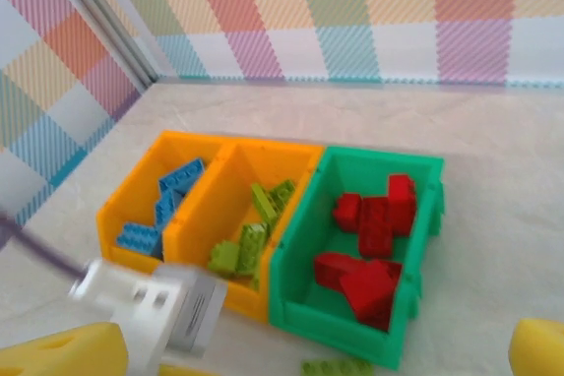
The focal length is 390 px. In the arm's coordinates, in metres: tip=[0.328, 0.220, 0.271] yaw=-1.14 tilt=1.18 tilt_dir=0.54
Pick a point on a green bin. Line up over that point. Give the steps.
Green bin: at (340, 327)
Where the gripper would land: below the picture
Offset right in the picture ≈ -0.036 m
Offset up in the picture ≈ 0.091 m
Picture right, in the arm's axes = (cos(yaw), sin(yaw)) = (cos(-1.14), sin(-1.14)) = (0.418, -0.909)
Picture up, in the arm's axes = (-sin(yaw), cos(yaw)) = (0.909, 0.418)
Move = offset right · picture right + offset up · picture up = -0.036 · (0.418, -0.909) + 0.091 · (0.909, 0.418) = (0.068, 0.071) m
Goal = tip + move = (0.328, 0.220) + (0.068, 0.071) = (0.396, 0.291) m
Length of the move = √(0.068² + 0.071²) = 0.098 m
Already lined up (within 0.02 m)? 0.098 ≥ 0.02, so no
